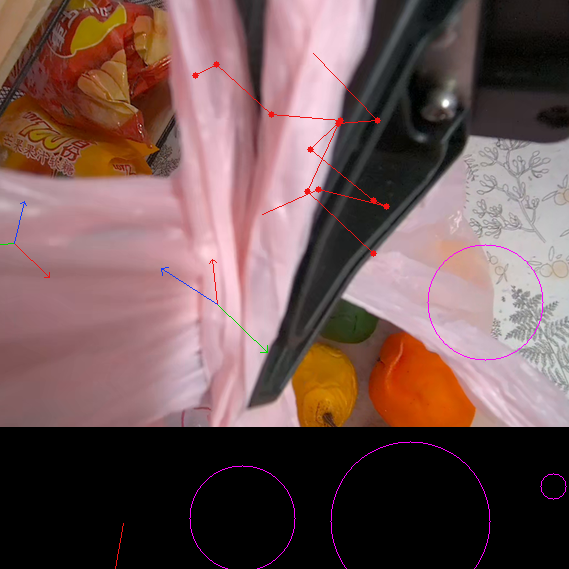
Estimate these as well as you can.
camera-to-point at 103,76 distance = 29.3 centimetres
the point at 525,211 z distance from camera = 31.6 centimetres
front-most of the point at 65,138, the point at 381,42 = the point at 381,42
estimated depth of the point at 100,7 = 31.0 centimetres
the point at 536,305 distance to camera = 29.6 centimetres
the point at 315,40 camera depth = 4.9 centimetres
